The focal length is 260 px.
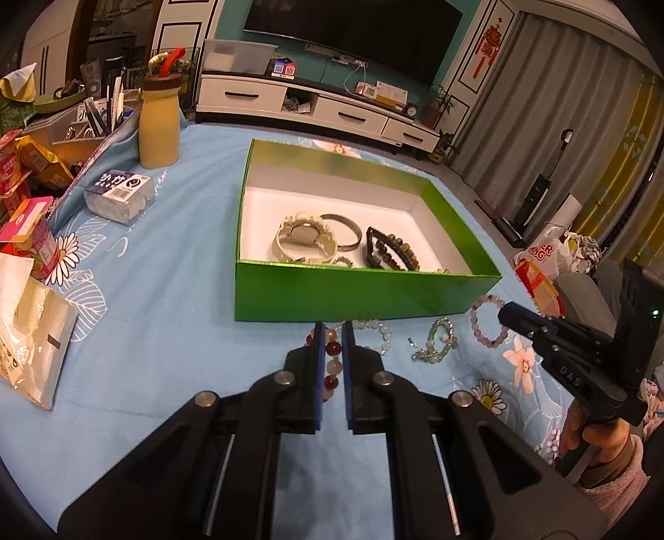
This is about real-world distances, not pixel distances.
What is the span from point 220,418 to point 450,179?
8.769 ft

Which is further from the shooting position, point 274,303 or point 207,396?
point 274,303

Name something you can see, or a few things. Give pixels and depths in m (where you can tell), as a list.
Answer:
- blue flowered cloth (166,311): 0.177 m
- watch (305,241): 0.276 m
- green box (365,290): 0.198 m
- yellow bottle (160,120): 0.255 m
- dark bead bracelet (399,249)
- metal bangle (348,233)

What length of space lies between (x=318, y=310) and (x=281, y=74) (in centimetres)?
182.4

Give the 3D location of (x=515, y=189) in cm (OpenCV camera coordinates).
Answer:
(170.1, -68.7, 184.0)

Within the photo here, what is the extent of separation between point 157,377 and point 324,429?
0.130m

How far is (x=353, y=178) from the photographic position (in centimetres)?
34.9

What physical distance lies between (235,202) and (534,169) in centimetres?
244.7

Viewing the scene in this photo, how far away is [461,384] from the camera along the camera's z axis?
219 millimetres

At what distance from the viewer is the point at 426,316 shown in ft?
0.884

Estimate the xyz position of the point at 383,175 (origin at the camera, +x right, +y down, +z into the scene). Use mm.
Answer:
(76, -129, 355)

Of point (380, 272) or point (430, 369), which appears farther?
point (430, 369)

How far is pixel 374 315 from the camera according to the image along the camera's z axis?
0.769ft

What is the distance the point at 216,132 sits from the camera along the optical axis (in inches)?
16.23

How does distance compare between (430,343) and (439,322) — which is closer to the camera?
(430,343)

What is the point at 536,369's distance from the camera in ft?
0.874

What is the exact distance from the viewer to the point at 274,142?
285mm

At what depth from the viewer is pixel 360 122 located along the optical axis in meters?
1.773
